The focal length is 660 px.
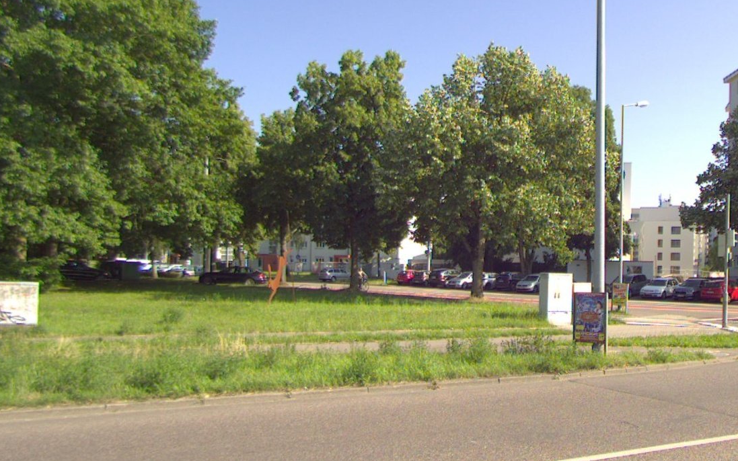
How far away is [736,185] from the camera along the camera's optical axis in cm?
4868

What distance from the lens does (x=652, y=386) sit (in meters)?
8.47

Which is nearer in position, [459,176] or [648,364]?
[648,364]

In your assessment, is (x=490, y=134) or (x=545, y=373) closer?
(x=545, y=373)

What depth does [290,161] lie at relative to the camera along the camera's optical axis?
124ft

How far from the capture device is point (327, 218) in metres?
37.2

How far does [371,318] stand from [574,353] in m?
9.07

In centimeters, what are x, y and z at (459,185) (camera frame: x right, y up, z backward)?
(441, 213, -3217)

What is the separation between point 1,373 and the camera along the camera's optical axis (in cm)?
831

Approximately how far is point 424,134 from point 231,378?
776 inches

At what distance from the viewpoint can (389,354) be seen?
10648mm

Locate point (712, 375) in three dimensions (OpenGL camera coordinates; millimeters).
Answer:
(5132, -2090, -9157)

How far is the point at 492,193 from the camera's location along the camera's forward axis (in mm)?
27196

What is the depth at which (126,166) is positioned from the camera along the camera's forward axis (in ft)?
123

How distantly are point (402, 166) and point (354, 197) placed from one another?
901cm

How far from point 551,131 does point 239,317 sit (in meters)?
16.1

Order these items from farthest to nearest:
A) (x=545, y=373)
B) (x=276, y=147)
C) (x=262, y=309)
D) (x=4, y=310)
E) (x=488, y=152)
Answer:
1. (x=276, y=147)
2. (x=488, y=152)
3. (x=262, y=309)
4. (x=4, y=310)
5. (x=545, y=373)

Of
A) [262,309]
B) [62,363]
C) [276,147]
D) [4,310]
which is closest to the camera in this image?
[62,363]

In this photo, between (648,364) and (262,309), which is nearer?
(648,364)

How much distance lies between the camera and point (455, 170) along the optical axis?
3062 centimetres

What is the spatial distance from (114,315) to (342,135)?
23.4 meters

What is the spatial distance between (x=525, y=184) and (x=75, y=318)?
649 inches

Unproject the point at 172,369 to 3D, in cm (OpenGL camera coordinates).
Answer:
(-233, -163, -850)
